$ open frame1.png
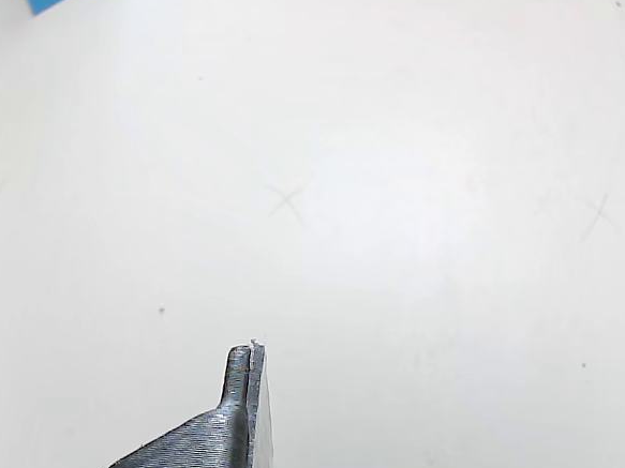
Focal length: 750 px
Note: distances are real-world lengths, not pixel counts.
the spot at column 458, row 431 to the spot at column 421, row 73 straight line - 18.4 centimetres
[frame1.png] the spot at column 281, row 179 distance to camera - 34.7 centimetres
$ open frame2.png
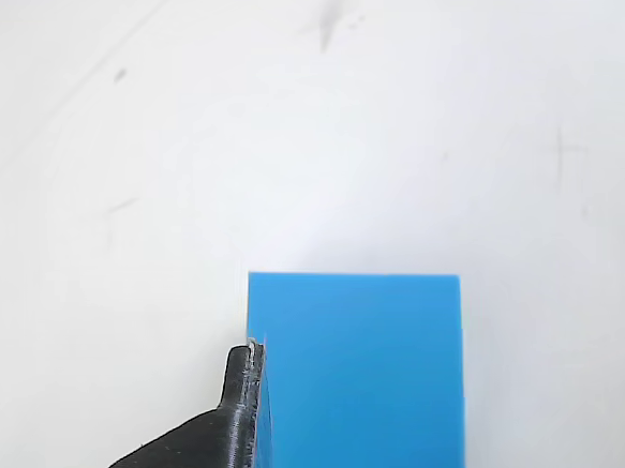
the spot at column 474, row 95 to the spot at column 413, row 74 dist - 2.5 centimetres
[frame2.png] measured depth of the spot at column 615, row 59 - 28.1 centimetres
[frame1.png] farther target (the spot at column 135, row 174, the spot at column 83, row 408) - the spot at column 135, row 174
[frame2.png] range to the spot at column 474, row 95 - 27.5 centimetres
